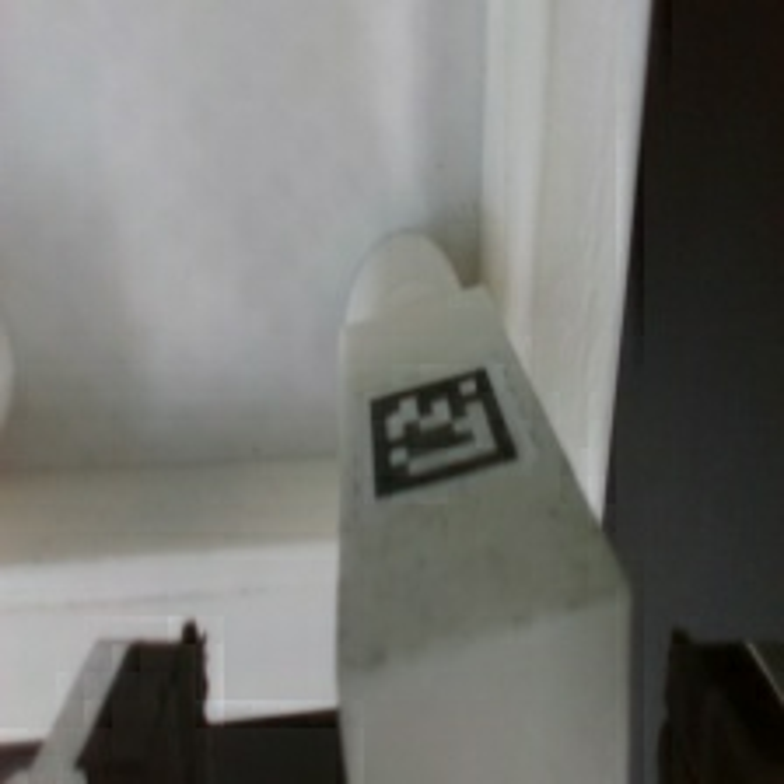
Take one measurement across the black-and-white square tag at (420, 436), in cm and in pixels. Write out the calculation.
Physical span ≈ 2.1 cm
Opposite edges: (375, 449), (503, 413)
Apparent span = √((503 − 375)² + (449 − 413)²) = 133 px
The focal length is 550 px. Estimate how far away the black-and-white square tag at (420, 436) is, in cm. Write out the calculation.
Depth = focal length × physical span / apparent span = 550 × 2.1 / 133 = 8.7 cm
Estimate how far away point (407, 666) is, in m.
0.061
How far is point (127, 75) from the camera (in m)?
0.129
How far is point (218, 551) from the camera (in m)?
0.131
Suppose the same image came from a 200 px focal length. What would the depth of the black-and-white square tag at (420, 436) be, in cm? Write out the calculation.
Depth = focal length × physical span / apparent span = 200 × 2.1 / 133 = 3.2 cm
